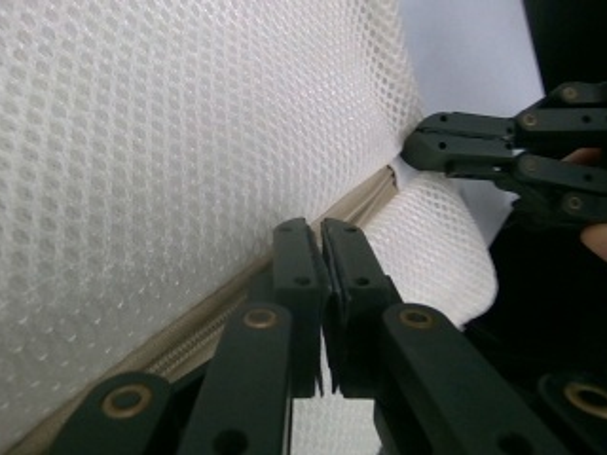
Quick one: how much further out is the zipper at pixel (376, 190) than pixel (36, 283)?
8.2 cm
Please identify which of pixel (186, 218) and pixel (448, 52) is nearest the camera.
pixel (186, 218)
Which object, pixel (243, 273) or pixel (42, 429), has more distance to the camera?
pixel (243, 273)
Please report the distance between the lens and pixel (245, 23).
12.6 cm
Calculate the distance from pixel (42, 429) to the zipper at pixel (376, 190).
13.1 cm
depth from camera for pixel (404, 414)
7.0 cm
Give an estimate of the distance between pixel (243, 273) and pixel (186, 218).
2.2 cm
